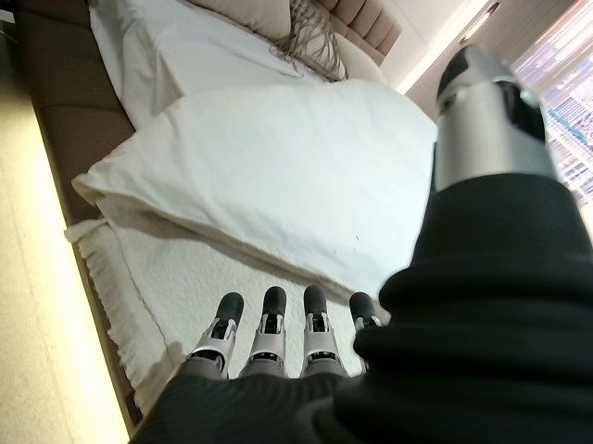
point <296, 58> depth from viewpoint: 121.1 cm
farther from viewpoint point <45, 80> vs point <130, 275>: Point <45, 80>
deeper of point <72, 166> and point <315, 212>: Point <72, 166>
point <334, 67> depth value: 134.2 cm
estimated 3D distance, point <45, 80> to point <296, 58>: 92.1 cm
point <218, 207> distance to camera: 38.0 cm
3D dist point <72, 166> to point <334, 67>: 121.5 cm
